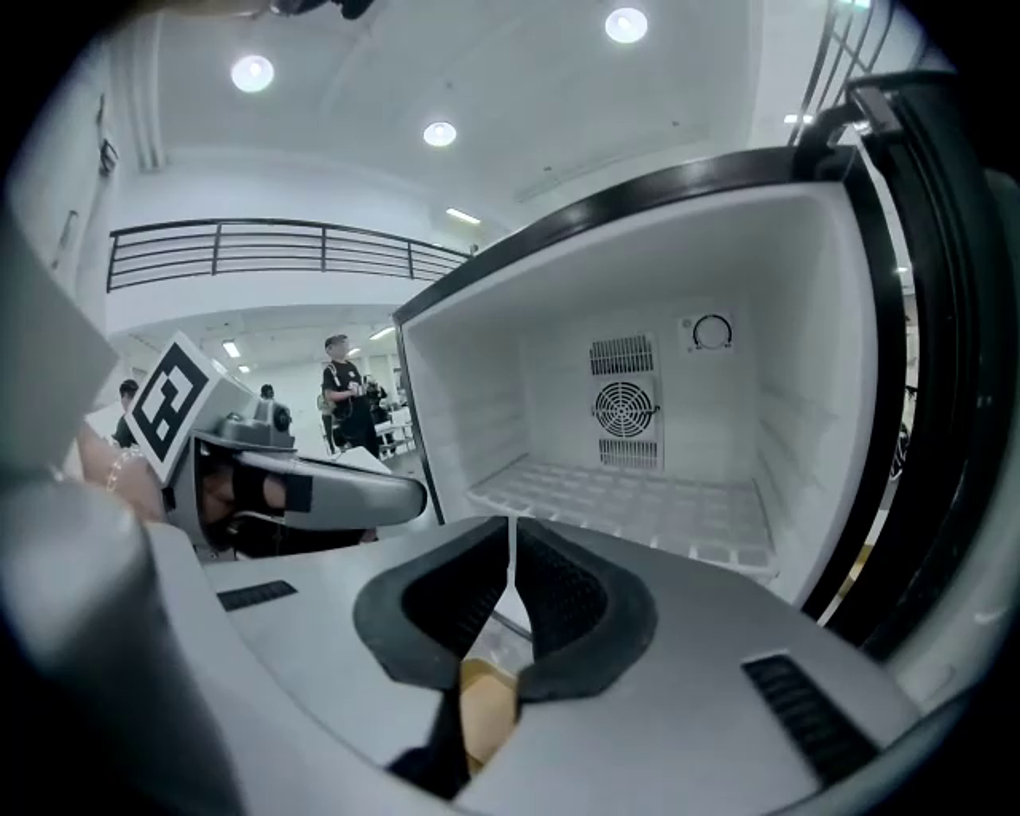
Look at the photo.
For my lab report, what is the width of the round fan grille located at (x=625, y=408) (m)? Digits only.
0.080
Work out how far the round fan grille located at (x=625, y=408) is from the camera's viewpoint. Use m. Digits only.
0.315
